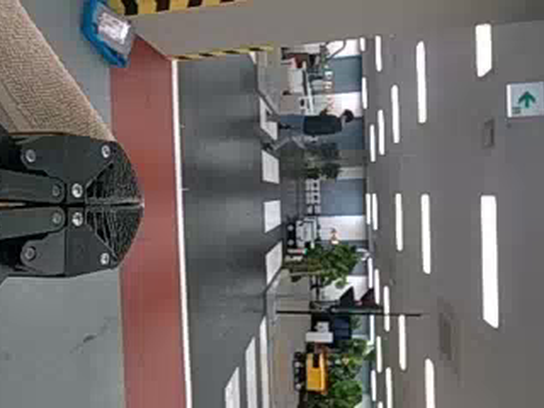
[INFO] nearer item, the surface at (187, 257) vs the surface at (130, 65): The surface at (130, 65)
[INFO] nearer item, the surface at (170, 283) vs the surface at (430, 260): The surface at (170, 283)
[INFO] nearer item, the surface at (140, 381) vs the surface at (517, 342): The surface at (140, 381)
[INFO] depth to the surface at (269, 303): 641cm
[INFO] distance the surface at (269, 303) to the surface at (140, 381): 428cm
